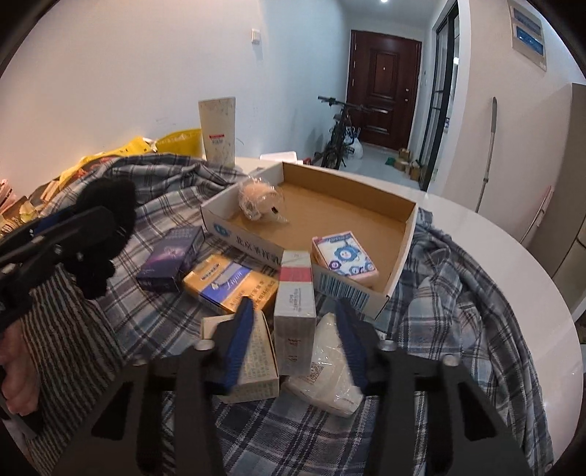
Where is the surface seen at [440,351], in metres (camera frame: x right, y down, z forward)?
(0.137, 0.098, 0.157)

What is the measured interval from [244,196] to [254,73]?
1.232 m

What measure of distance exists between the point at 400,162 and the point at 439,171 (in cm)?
152.8

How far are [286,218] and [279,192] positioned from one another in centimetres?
3.9

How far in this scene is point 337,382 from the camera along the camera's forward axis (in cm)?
13.1

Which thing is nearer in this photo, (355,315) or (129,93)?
(355,315)

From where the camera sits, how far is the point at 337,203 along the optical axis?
34.6cm

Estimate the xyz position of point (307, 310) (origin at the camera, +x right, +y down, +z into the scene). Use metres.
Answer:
(0.009, 0.036, 0.118)

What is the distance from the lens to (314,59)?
166.7 centimetres

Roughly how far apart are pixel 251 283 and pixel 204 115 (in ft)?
1.269

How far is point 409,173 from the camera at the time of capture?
8.517ft

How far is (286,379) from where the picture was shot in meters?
0.137

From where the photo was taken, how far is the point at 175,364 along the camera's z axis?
6.7cm

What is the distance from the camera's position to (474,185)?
41.80 inches

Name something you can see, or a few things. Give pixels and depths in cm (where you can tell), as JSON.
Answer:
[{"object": "tall speckled cup", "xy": [218, 131], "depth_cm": 41.5}, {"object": "white round table", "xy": [513, 249]}, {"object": "pink card box", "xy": [344, 256], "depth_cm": 22.9}, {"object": "white plastic packet", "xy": [329, 363], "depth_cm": 14.3}, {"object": "red band", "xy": [296, 274]}, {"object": "beige box", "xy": [256, 351], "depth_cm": 12.2}]

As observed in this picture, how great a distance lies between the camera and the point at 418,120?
2.690m

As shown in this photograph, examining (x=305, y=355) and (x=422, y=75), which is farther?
(x=422, y=75)

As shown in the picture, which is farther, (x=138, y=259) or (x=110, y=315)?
(x=138, y=259)
